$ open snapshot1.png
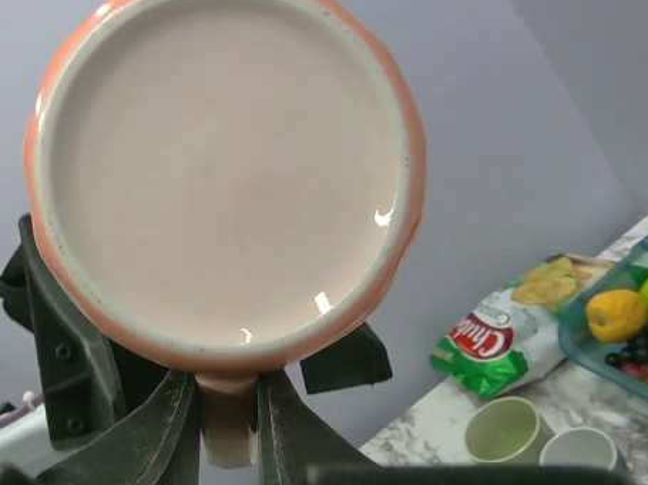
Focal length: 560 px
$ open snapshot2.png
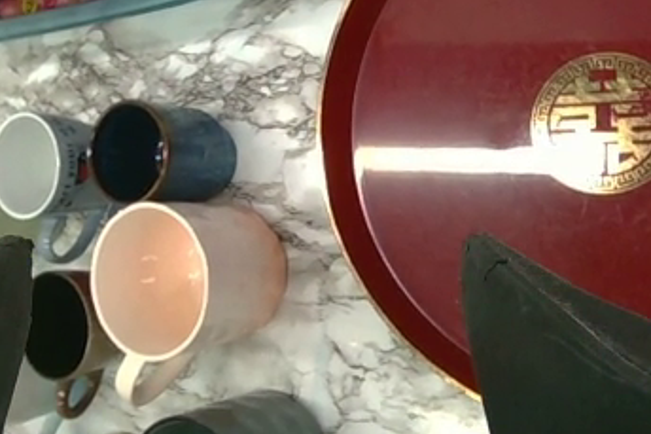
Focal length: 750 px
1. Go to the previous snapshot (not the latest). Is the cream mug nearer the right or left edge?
left
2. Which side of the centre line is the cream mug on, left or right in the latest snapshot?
left
